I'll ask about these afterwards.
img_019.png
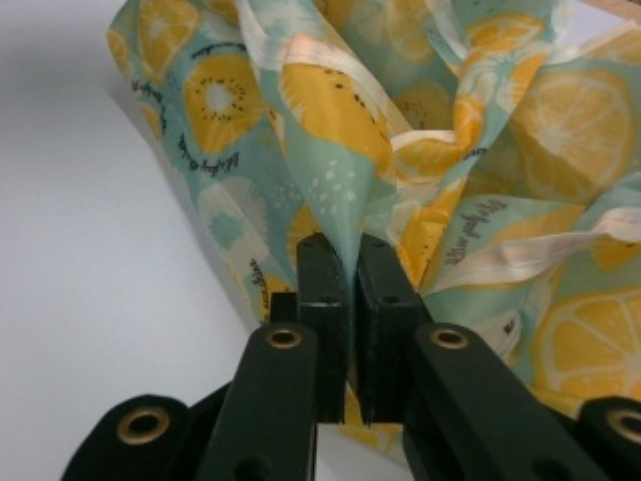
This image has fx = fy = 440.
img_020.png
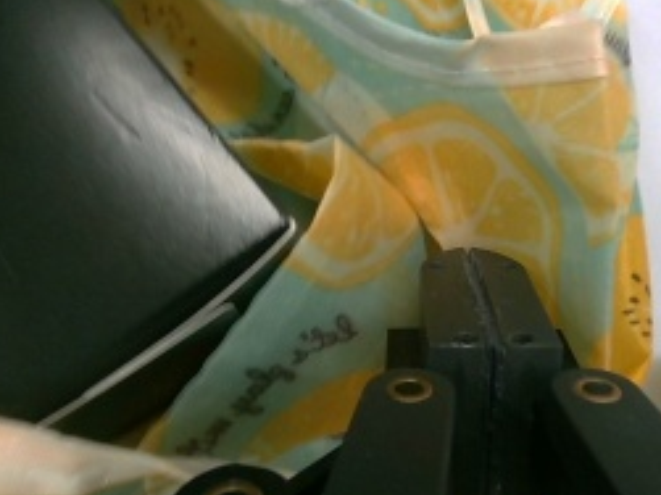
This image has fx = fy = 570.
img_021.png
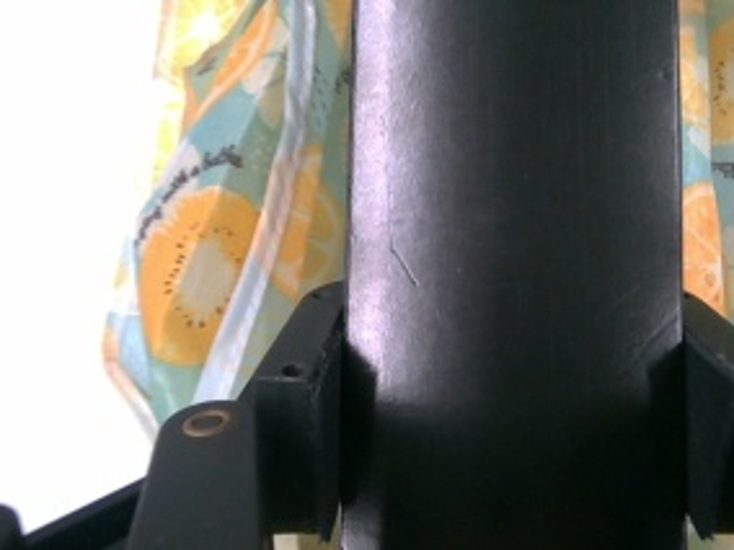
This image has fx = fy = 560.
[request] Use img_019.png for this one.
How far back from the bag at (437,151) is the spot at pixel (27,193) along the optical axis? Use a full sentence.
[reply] Subtracting the depth of the bag at (437,151) from that of the spot at pixel (27,193) gives 9.0 cm.
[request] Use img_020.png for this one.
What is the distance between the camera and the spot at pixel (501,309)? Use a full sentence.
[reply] The spot at pixel (501,309) has a depth from the camera of 8.1 cm.
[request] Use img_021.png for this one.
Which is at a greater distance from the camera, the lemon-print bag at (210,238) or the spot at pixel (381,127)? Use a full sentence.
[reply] Of the pair the lemon-print bag at (210,238) and the spot at pixel (381,127), the one farther out is the lemon-print bag at (210,238).
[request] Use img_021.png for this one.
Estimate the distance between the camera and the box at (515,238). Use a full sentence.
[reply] The z-distance from the camera to the box at (515,238) is 7.5 cm.
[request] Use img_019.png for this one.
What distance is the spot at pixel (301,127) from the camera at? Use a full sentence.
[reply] The range from the camera to the spot at pixel (301,127) is 11.4 cm.
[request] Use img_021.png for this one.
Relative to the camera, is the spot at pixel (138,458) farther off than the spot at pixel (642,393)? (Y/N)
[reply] Y
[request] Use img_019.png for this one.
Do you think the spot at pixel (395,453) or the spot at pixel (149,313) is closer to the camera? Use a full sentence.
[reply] Of the spot at pixel (395,453) and the spot at pixel (149,313), the lower depth value goes to the spot at pixel (395,453).
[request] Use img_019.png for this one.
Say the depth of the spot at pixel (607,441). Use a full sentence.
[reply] Along the camera's viewing axis, the spot at pixel (607,441) is 5.5 cm out.
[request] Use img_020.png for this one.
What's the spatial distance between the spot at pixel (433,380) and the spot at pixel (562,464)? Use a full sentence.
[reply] The distance of the spot at pixel (433,380) from the spot at pixel (562,464) is about 1.8 cm.
